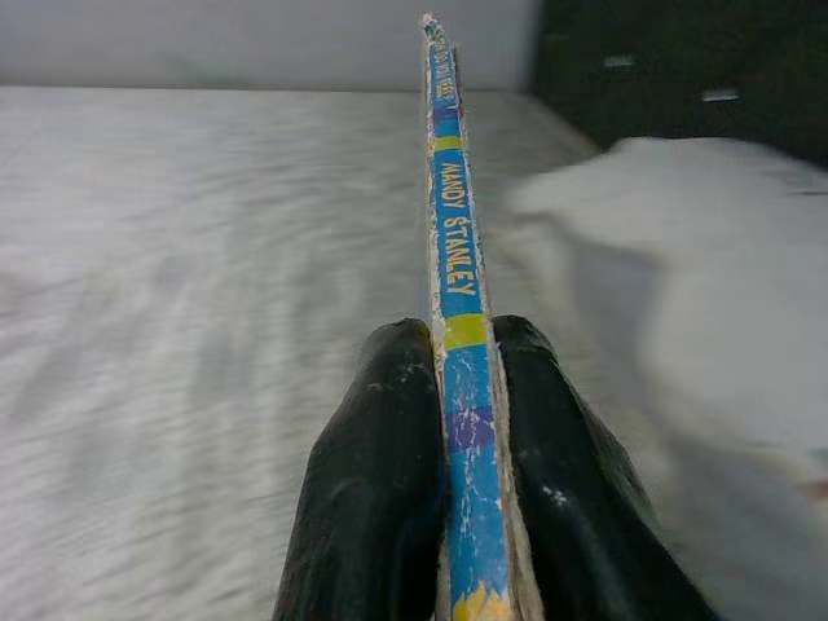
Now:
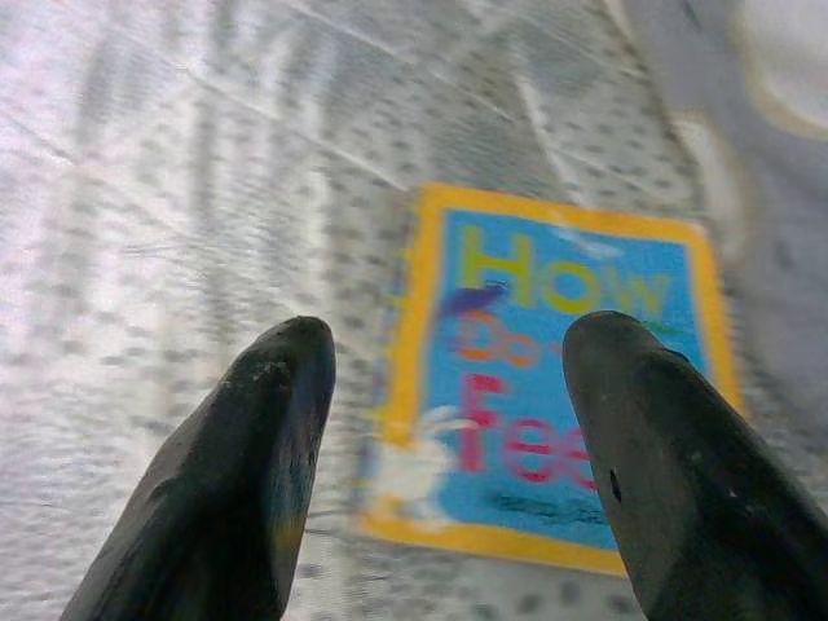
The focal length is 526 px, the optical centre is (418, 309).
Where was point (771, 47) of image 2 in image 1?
[670, 383]
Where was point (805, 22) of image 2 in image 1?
[685, 373]
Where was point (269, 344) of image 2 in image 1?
on the gripper
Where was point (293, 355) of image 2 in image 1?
on the gripper
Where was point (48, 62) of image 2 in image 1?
[178, 355]
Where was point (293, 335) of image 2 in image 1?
on the gripper
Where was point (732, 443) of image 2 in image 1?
on the gripper
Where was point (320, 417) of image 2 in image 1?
on the gripper
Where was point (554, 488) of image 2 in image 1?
out of view
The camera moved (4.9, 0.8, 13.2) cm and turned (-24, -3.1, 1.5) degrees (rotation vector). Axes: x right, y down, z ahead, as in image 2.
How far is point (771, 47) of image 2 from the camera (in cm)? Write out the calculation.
In image 1: (670, 383)
Lens distortion: small
Corrected for the turn = (670, 383) rotated by (24, 3.1, -1.5) degrees = (714, 149)
Shift in y = 149 − 47 = 102 px
Pixels from centre = 149 − 309 = -160 px
Depth = (focal length × move down − pixels from centre × move ahead) ÷ shift = (526 × 0.8 − (-160) × 13.2) ÷ 102 = (420.8 − (-2112)) ÷ 102 = 2532.8 ÷ 102 = 24.8 cm
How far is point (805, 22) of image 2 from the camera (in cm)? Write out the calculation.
In image 1: (685, 373)
Lens distortion: small
Corrected for the turn = (685, 373) rotated by (24, 3.1, -1.5) degrees = (733, 138)
Shift in y = 138 − 22 = 116 px
Pixels from centre = 138 − 309 = -171 px
Depth = (focal length × move down − pixels from centre × move ahead) ÷ shift = (526 × 0.8 − (-171) × 13.2) ÷ 116 = (420.8 − (-2257.2)) ÷ 116 = 2678 ÷ 116 = 23.1 cm
